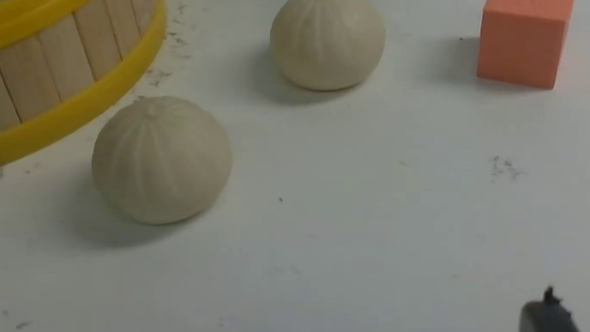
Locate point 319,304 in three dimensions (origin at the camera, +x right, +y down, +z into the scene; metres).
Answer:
(0.008, 0.048, 0.266)

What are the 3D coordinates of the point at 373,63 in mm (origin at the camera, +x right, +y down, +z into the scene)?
(35, -45, 341)

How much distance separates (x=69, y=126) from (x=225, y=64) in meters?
0.077

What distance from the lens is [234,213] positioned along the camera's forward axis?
301mm

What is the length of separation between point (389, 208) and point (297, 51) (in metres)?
0.083

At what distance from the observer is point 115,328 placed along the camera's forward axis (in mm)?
267

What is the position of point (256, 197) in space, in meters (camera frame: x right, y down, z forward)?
(-0.015, 0.012, 0.305)

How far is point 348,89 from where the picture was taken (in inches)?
13.68

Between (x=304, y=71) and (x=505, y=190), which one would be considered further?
(x=304, y=71)

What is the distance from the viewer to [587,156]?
304 millimetres

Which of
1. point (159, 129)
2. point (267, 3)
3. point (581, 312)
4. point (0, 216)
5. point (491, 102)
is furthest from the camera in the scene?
point (267, 3)

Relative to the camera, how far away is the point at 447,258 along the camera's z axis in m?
0.275

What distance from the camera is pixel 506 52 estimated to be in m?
0.332

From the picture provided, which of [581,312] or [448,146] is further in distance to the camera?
[448,146]

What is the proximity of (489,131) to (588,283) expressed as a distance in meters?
0.082

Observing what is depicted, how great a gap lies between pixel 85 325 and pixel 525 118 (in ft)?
0.628

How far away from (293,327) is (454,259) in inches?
2.45

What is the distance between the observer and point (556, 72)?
330 millimetres

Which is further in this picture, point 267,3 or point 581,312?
point 267,3

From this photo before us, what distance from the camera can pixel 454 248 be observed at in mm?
278

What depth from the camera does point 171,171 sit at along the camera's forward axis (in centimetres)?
28.0

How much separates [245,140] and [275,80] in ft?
0.136

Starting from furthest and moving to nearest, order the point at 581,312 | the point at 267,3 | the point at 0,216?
1. the point at 267,3
2. the point at 0,216
3. the point at 581,312
